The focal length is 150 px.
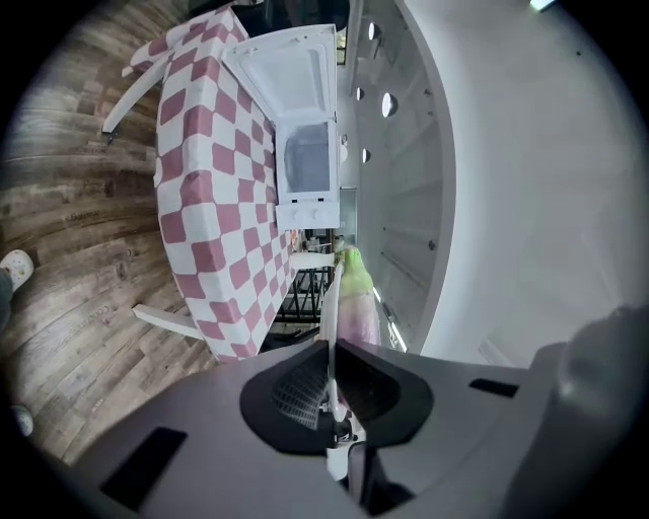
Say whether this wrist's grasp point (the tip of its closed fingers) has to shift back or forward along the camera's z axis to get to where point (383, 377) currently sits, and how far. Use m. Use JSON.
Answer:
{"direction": "back", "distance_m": 0.050}

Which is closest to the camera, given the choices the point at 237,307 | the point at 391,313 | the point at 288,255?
the point at 237,307

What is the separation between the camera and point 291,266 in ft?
2.728

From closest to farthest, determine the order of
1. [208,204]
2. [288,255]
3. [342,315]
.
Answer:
[342,315] < [208,204] < [288,255]

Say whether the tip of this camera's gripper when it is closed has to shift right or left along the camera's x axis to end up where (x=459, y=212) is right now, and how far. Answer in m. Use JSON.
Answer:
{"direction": "right", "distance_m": 1.303}

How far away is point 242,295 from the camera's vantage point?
0.366m

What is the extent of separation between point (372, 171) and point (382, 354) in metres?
6.006

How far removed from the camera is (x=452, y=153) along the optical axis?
1.036 meters

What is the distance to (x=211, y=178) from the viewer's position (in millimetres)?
242

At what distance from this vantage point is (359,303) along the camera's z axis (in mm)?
121

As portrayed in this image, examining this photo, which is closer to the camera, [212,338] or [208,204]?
[208,204]

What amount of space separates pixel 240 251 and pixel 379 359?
39.5 cm

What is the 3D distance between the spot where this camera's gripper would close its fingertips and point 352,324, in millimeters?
17

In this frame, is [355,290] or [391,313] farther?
[391,313]

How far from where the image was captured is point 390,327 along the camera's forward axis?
4.400 m

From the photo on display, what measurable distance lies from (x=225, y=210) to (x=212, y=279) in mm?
156

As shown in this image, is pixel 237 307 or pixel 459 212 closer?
pixel 237 307

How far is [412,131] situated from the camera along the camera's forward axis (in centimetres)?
286.9

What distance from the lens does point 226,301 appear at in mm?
305

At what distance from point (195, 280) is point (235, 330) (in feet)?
0.520

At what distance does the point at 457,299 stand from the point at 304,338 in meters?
1.763

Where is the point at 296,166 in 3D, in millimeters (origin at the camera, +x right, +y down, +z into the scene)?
(-118, -377, 541)

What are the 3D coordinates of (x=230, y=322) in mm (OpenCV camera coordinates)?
(-235, 150, 325)

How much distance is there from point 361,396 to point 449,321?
7.321 ft

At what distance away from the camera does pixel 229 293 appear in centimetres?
31.4

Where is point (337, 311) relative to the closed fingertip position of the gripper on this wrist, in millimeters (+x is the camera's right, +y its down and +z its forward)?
(0, -15, 5)

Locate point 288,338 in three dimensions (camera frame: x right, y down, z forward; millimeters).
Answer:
(-348, 703, 1298)
